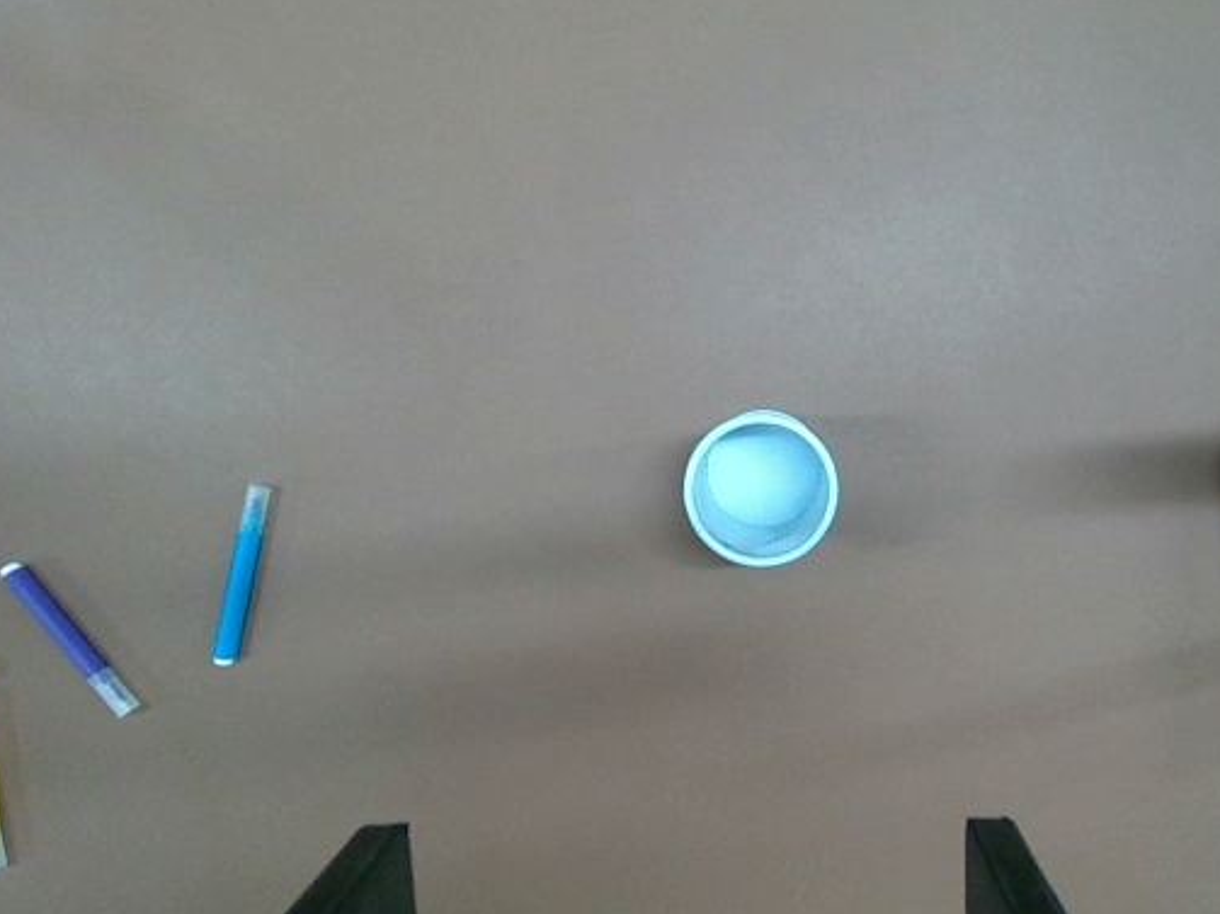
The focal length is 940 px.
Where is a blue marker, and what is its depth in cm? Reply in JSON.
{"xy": [23, 578], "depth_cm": 65.6}
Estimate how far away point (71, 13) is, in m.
0.615
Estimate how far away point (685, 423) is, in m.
0.642
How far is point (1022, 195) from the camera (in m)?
0.617
